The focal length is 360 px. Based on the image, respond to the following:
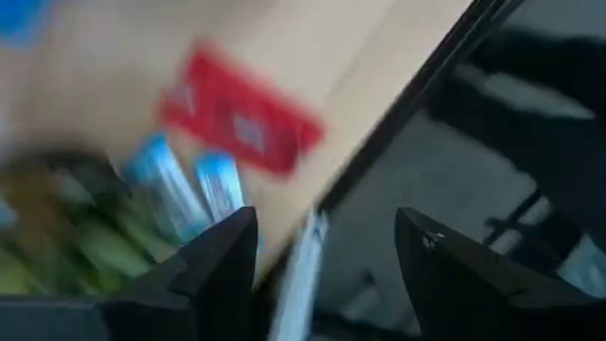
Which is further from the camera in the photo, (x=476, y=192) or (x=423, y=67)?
(x=476, y=192)

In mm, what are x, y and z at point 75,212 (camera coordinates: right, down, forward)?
(-111, 20, 173)

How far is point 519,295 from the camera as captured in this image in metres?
0.06

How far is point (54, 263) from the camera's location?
0.559 feet

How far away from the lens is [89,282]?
0.585 ft

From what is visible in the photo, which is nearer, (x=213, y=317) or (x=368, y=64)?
(x=213, y=317)

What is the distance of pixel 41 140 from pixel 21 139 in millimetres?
11

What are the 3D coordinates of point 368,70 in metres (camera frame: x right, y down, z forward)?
(0.047, -0.072, 0.259)

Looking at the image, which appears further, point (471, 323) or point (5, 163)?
point (5, 163)

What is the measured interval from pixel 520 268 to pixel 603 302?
2.6cm

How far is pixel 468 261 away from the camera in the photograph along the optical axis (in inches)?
2.86

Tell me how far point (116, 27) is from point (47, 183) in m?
0.10

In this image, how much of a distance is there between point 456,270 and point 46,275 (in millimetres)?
186

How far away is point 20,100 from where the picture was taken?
21.6cm

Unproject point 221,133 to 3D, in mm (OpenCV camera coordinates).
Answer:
(-58, -27, 256)

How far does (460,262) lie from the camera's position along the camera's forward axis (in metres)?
0.07

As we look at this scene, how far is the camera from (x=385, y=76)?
264 millimetres

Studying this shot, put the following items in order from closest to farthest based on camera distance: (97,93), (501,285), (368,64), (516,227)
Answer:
1. (501,285)
2. (97,93)
3. (368,64)
4. (516,227)

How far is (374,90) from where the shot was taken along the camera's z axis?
26.8cm

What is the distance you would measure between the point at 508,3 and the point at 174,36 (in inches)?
8.92

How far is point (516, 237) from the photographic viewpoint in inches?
62.62

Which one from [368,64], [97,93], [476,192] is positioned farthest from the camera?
[476,192]
